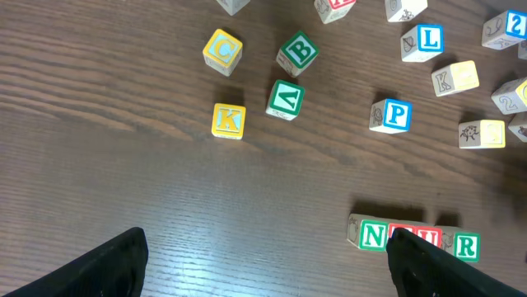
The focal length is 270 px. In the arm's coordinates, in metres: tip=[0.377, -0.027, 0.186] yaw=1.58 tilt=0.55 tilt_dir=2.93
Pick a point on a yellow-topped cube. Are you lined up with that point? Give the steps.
Yellow-topped cube: pixel (229, 114)
Spot straight below the gripper: (239, 193)
Offset right in the image ≈ -0.013 m
Offset up in the image ≈ 0.078 m
Image right, in the arm's axes = (cos(yaw), sin(yaw)) = (cos(1.58), sin(1.58)) = (-0.009, 1.000)
Image up, in the arm's axes = (-sin(yaw), cos(yaw)) = (-1.000, -0.009)
Move = offset right * image right + offset up * image up = -0.013 * (-0.009, 1.000) + 0.078 * (-1.000, -0.009) = (-0.078, -0.014) m
Target = tip + move = (0.377, -0.027) + (-0.078, -0.014) = (0.299, -0.041) m
Length of the move = sqrt((-0.078)^2 + (-0.014)^2) = 0.079 m
Lined up (within 0.02 m)? 0.079 >= 0.02, so no
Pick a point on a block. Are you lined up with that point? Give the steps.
Block: pixel (299, 50)
Spot straight below the gripper: (239, 193)
Offset right in the image ≈ 0.055 m
Offset up in the image ≈ 0.145 m
Image right, in the arm's axes = (cos(yaw), sin(yaw)) = (cos(1.58), sin(1.58)) = (-0.009, 1.000)
Image up, in the arm's axes = (-sin(yaw), cos(yaw)) = (-1.000, -0.009)
Move = offset right * image right + offset up * image up = 0.055 * (-0.009, 1.000) + 0.145 * (-1.000, -0.009) = (-0.145, 0.054) m
Target = tip + move = (0.377, -0.027) + (-0.145, 0.054) = (0.232, 0.027) m
Length of the move = sqrt((-0.145)^2 + 0.054^2) = 0.155 m
Lined up (within 0.02 m)? 0.155 >= 0.02, so no
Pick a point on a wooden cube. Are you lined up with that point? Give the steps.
Wooden cube: pixel (423, 40)
Spot straight below the gripper: (239, 193)
Offset right in the image ≈ 0.193 m
Offset up in the image ≈ 0.166 m
Image right, in the arm's axes = (cos(yaw), sin(yaw)) = (cos(1.58), sin(1.58)) = (-0.009, 1.000)
Image up, in the arm's axes = (-sin(yaw), cos(yaw)) = (-1.000, -0.009)
Move = offset right * image right + offset up * image up = 0.193 * (-0.009, 1.000) + 0.166 * (-1.000, -0.009) = (-0.168, 0.192) m
Target = tip + move = (0.377, -0.027) + (-0.168, 0.192) = (0.209, 0.165) m
Length of the move = sqrt((-0.168)^2 + 0.192^2) = 0.255 m
Lined up (within 0.02 m)? 0.255 >= 0.02, so no
